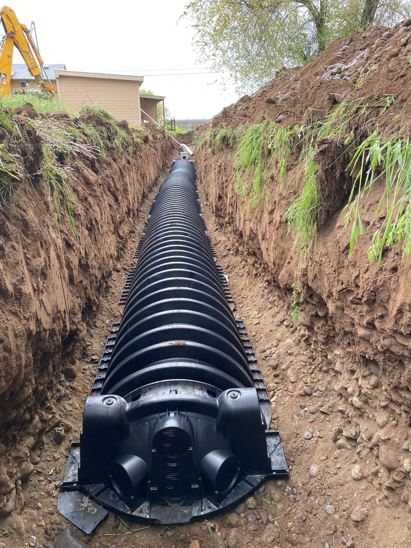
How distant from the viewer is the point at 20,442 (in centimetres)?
236

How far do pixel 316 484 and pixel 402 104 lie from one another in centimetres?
259

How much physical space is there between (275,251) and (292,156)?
1009 mm

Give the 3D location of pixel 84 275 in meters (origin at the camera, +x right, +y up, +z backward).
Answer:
(-1.44, -0.02, -4.03)

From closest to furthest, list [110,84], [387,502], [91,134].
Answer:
1. [387,502]
2. [91,134]
3. [110,84]

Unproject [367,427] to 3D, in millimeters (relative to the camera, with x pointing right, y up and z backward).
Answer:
(1055, -1003, -2205)

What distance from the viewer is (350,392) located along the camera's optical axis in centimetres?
240

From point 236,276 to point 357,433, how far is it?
3321 mm

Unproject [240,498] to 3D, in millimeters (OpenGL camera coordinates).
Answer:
(230, -1458, -2193)

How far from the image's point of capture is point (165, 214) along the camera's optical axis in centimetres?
586

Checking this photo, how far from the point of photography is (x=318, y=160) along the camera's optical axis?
247 centimetres

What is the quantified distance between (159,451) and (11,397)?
1052 mm

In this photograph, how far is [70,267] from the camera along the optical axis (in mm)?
3535

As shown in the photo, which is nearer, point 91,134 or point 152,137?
point 91,134

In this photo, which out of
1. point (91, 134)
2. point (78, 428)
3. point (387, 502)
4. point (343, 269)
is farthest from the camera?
point (91, 134)

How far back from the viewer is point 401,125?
203 centimetres

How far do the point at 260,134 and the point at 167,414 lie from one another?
339cm

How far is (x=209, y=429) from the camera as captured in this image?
2.18m

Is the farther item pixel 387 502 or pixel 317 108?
pixel 317 108

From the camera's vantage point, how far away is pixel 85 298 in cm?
396

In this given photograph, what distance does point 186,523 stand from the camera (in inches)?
82.5

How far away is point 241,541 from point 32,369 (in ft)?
5.92

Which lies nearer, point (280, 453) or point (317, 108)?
point (280, 453)
